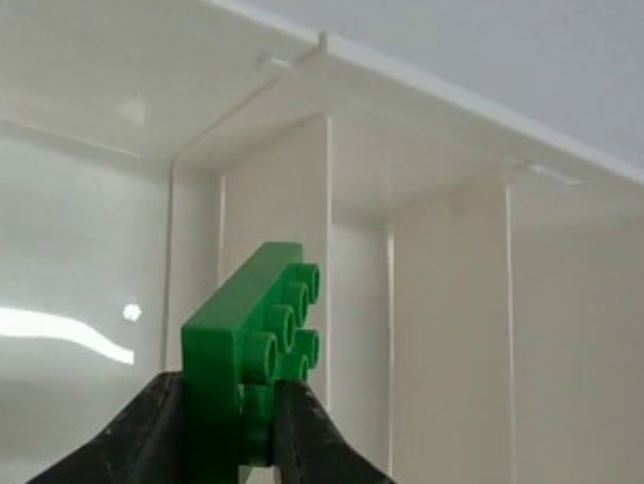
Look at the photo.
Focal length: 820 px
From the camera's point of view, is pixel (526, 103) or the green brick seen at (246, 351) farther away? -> Pixel (526, 103), it's more distant.
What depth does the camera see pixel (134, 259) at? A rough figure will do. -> About 28cm from the camera.
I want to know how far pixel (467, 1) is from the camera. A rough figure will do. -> Roughly 45cm from the viewpoint.
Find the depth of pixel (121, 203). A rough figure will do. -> I'd say 29cm.
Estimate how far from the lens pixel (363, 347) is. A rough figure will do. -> About 34cm.
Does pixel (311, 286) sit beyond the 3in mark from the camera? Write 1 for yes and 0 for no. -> 1
